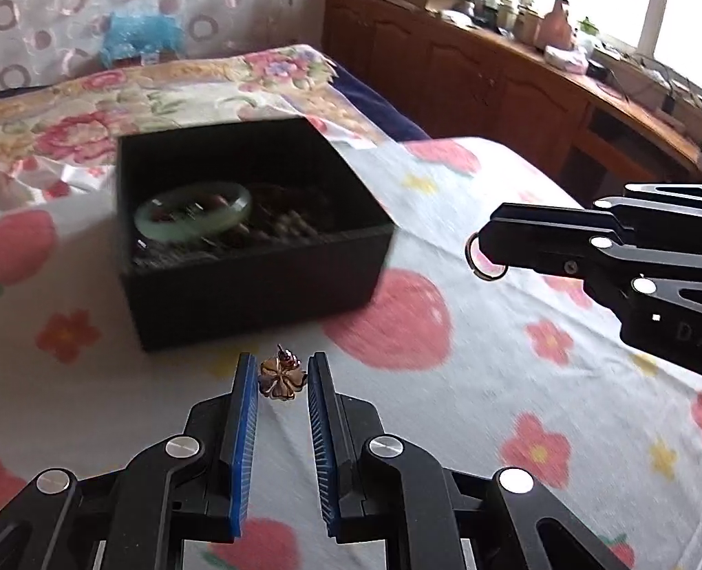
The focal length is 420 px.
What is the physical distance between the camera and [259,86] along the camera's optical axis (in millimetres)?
1142

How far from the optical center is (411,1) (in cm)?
148.1

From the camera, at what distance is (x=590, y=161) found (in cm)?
127.6

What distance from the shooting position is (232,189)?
0.251 meters

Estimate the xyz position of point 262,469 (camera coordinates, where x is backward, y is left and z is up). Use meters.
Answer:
(-0.163, 0.035, -0.078)

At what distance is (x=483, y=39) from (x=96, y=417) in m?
1.572

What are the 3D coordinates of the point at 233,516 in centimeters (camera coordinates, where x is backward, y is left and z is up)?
(-6.7, 2.0, -4.3)

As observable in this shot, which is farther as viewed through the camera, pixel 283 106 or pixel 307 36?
pixel 307 36

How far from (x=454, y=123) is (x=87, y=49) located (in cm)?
164.3

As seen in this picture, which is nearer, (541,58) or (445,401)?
(445,401)

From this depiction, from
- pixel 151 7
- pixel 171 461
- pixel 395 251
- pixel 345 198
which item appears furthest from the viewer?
pixel 151 7

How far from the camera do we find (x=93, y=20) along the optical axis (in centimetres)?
134.9

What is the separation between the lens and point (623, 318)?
10.7 cm

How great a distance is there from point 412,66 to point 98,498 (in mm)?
1837

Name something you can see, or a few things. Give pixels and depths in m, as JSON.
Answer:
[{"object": "small copper flower-shaped earring", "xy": [283, 379], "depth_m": 0.129}, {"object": "black box", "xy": [257, 268], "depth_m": 0.177}, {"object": "white cloth", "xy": [491, 399], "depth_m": 0.210}, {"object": "wooden cabinet", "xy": [491, 82], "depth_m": 1.327}]

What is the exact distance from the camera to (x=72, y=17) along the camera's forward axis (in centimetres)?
127.1

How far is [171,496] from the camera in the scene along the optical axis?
65 mm

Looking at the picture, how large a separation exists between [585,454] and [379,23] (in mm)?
1936
